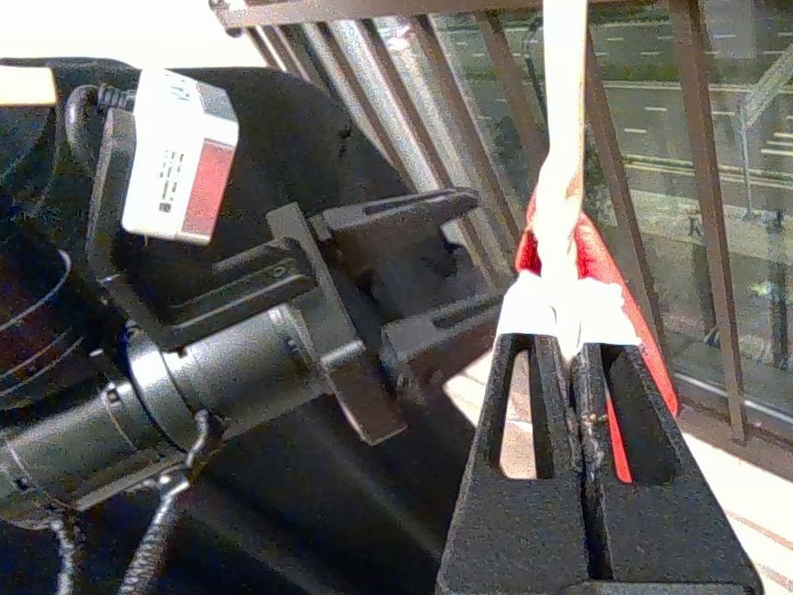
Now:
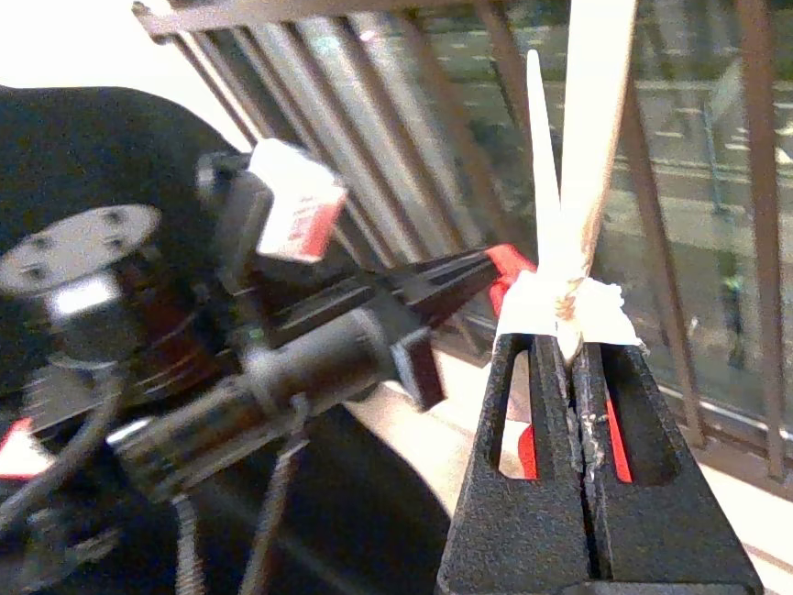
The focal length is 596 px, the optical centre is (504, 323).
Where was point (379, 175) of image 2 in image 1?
[439, 171]
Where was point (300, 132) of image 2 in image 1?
[364, 127]
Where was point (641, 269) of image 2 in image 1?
[694, 269]
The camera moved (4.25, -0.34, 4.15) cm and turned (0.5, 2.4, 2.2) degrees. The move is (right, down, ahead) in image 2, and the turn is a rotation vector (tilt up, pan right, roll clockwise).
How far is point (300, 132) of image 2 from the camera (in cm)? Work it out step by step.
In image 1: (364, 127)
Lens distortion: small
Corrected for the turn = (364, 127) rotated by (-0.5, -2.4, -2.2) degrees = (330, 137)
Parallax in x = 330 - 300 = 30 px
Pixels from centre = 330 - 504 = -174 px
Depth = (focal length * move right - pixels from centre * move ahead) / parallax = (596 * 4.25 - (-174) * 4.15) / 30 = (2533 - (-722.1)) / 30 = 3255.1 / 30 = 108.5 cm
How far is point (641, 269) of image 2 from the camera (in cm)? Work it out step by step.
In image 1: (694, 269)
Lens distortion: small
Corrected for the turn = (694, 269) rotated by (-0.5, -2.4, -2.2) degrees = (665, 268)
Parallax in x = 665 - 641 = 24 px
Pixels from centre = 665 - 504 = 161 px
Depth = (focal length * move right - pixels from centre * move ahead) / parallax = (596 * 4.25 - 161 * 4.15) / 24 = (2533 - 668.15) / 24 = 1864.85 / 24 = 77.7 cm
